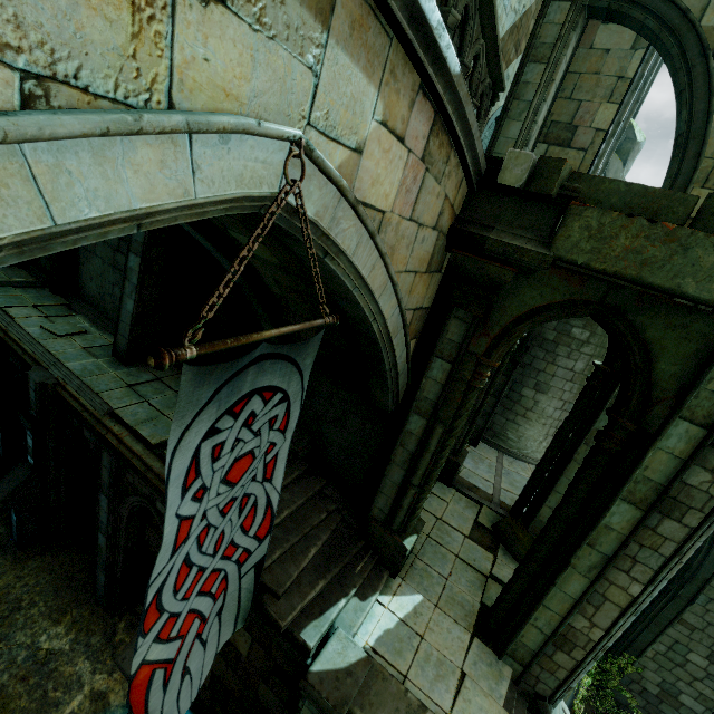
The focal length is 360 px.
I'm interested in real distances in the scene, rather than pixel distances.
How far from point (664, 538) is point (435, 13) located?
7029 millimetres

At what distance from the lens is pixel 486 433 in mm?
14773

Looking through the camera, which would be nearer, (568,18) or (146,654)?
(146,654)

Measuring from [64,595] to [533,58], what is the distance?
1759 cm

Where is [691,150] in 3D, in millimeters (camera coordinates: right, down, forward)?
(6731, -4169, 7191)

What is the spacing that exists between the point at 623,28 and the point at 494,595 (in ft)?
51.9

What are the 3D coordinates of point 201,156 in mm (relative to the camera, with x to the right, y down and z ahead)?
(-820, -1055, 1881)

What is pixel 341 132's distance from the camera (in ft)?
9.29

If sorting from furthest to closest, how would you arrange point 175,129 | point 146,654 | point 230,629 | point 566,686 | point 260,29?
point 566,686, point 230,629, point 146,654, point 260,29, point 175,129

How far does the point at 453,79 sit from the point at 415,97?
45cm

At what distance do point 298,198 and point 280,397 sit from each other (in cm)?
173

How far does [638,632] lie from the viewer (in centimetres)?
927

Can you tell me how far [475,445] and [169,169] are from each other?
14091 millimetres

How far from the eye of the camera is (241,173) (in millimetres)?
2117

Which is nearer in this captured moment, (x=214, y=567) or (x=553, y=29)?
(x=214, y=567)

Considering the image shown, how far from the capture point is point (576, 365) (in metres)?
12.9

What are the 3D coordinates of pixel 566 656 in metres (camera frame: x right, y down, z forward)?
(3.65, 5.23, 6.23)

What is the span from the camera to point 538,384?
13.4 m

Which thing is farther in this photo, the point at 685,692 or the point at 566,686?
the point at 685,692

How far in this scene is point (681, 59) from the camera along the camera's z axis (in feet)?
23.3

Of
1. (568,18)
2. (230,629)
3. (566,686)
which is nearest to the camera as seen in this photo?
(230,629)

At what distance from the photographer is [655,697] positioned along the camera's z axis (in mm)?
9219

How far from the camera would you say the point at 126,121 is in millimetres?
1500
